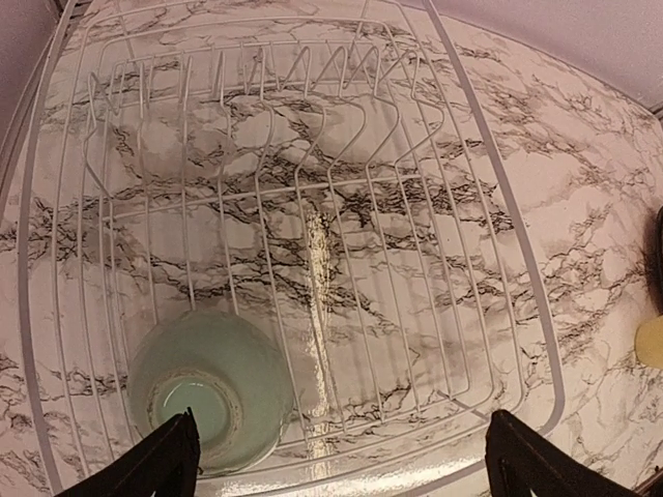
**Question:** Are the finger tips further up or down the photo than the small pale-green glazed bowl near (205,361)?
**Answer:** Down.

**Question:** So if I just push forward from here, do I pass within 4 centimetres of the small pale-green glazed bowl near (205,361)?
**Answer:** No.

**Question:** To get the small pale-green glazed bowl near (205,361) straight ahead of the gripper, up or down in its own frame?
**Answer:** Down.

